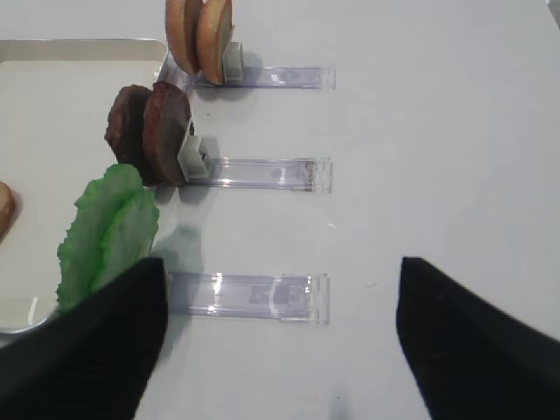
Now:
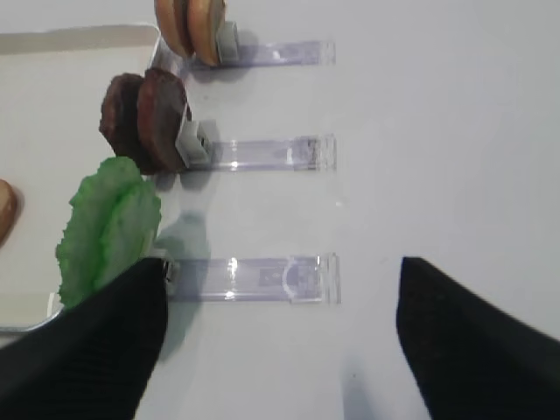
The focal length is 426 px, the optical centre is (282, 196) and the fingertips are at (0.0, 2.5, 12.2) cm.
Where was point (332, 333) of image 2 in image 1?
[319, 354]
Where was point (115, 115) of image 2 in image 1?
[121, 125]
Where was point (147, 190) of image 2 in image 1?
[148, 199]
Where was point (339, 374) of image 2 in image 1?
[323, 395]
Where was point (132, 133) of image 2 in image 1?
[137, 143]
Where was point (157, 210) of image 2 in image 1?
[155, 220]
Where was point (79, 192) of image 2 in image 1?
[84, 195]
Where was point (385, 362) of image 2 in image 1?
[370, 385]
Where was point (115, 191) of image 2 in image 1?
[119, 196]
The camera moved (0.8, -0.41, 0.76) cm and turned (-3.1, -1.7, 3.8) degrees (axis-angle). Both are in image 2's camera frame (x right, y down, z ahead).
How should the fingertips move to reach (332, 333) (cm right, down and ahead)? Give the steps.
Same point in image 1: (319, 354)
Lens distortion: small
With the camera's turn undone = (319, 354) rotated by (3.1, 1.7, -3.8) degrees = (340, 326)
Parallax in x = 340 - 332 = 8 px, too small to triangulate
Estimated depth ≈ 30.8 cm
Right of the camera = (x - centre x) * depth / focal length = (332 - 282) * 30.8 / 426 = 3.6 cm
Down from the camera = (y - centre y) * depth / focal length = (333 - 196) * 30.8 / 426 = 9.9 cm
From the fingertips = (right, down, depth) - fingertips = (3.6, 9.9, 30.8) - (0.0, 2.5, 12.2) = (3.6, 7.4, 18.6) cm
Between the fingers? no
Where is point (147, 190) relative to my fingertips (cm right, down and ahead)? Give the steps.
Same point in image 1: (148, 199)
Lens distortion: small
With the camera's turn undone = (148, 199) rotated by (3.1, 1.7, -3.8) degrees = (161, 184)
Parallax in x = 161 - 147 = 14 px
Pixels from centre = 161 - 282 = -121 px
Depth = (focal length * move right - pixels from centre * move ahead) / parallax = (426 * 0.8 - (-121) * 0.76) / 14 = (340.8 - (-91.96)) / 14 = 432.76 / 14 = 30.9 cm
Right of the camera = (x - centre x) * depth / focal length = (147 - 282) * 30.9 / 426 = -9.8 cm
Down from the camera = (y - centre y) * depth / focal length = (190 - 196) * 30.9 / 426 = -0.4 cm
From the fingertips = (right, down, depth) - fingertips = (-9.8, -0.4, 30.9) - (0.0, 2.5, 12.2) = (-9.8, -2.9, 18.7) cm
Between the fingers? no
